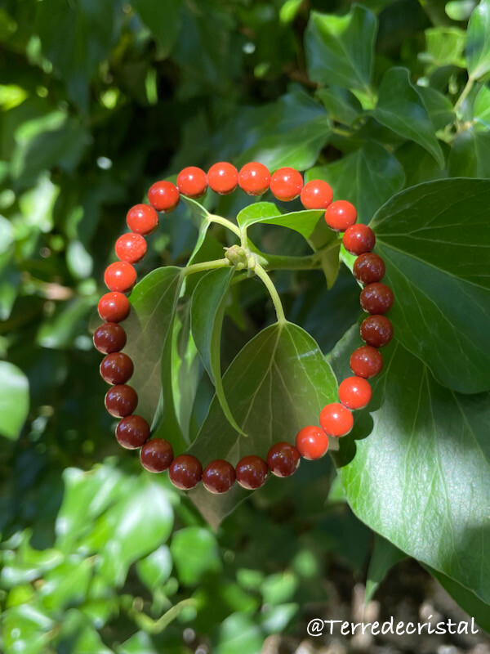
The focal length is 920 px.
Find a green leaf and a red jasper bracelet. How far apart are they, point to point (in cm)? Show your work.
Green leaf: pixel (406, 111), depth ~ 20.2 cm
Red jasper bracelet: pixel (121, 311), depth ~ 18.9 cm
Offset across the image ~ 7.5 cm
Depth offset = 20.2 - 18.9 = 1.3 cm
Total distance = sqrt(offset across the image**2 + depth offset**2) = sqrt(7.5**2 + 1.3**2) = 7.6 cm
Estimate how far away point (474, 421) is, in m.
0.188
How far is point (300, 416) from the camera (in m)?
0.189
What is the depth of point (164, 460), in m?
0.183
